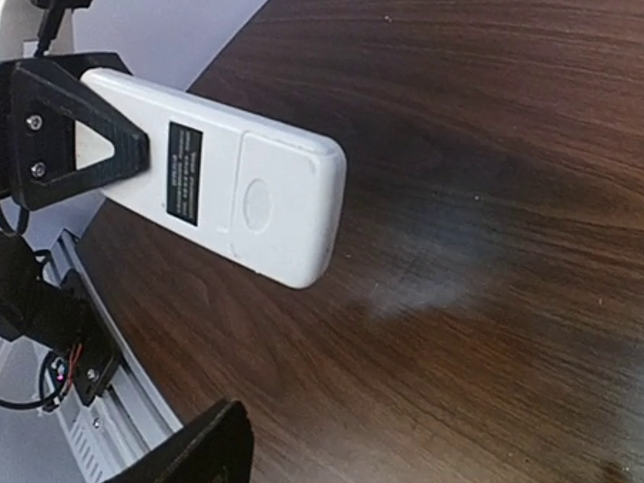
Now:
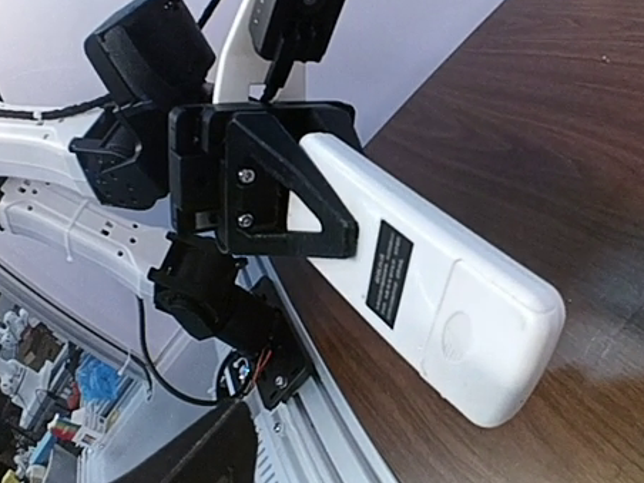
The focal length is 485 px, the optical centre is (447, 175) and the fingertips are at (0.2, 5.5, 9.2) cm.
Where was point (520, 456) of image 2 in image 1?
[318, 418]
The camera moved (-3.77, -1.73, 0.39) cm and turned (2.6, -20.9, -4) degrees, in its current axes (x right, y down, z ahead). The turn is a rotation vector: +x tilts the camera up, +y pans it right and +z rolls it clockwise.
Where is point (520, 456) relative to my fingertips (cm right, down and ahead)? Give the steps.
Same point in image 1: (318, 418)
Lens distortion: too large to triangulate
Depth by eye ~ 26.4 cm
Right of the camera ~ 4.6 cm
Down from the camera ~ 17.5 cm
From the fingertips = (right, down, depth) - fingertips = (4.6, 17.5, 26.4) - (0.2, 5.5, 9.2) = (4.4, 12.0, 17.2) cm
Is that point where the fingertips would close? no
